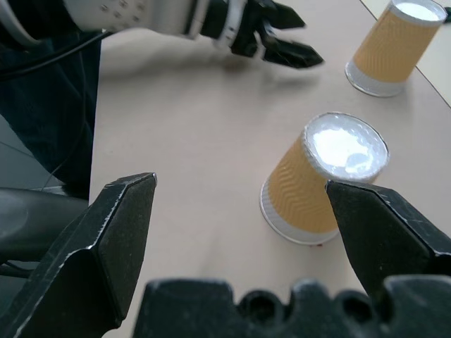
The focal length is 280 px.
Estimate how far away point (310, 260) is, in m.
0.215
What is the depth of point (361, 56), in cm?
32.1
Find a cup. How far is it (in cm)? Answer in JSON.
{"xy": [337, 147], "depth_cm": 17.4}
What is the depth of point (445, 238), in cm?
6.1
